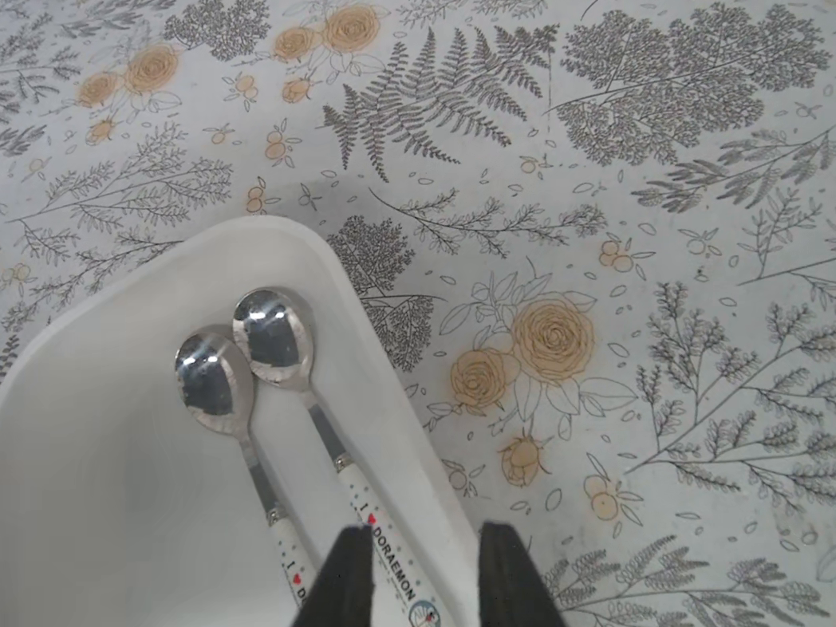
The silver spoon at <270, 326> sideways from the fingers: how far (mm)? A rough figure will do. Number only. Count right as positive. Answer: -79
which direction should the robot hand go, and how much, to face the white printed handle at <429, 622> straight on
(Unit: mm) A rough figure will do. Number only. Use signs: + is right and up. Answer: (0, -133)
What is the projected distance from the fingertips to the silver spoon at <270, 326> along the approach direction (mm)? A rough figure will do. Number only. Answer: 158
Suppose you drive the end effector forward by 100 millimetres. Would you still come up short of the white printed handle at <429, 622>? Write 1 for yes and 0 for no. Answer: 0
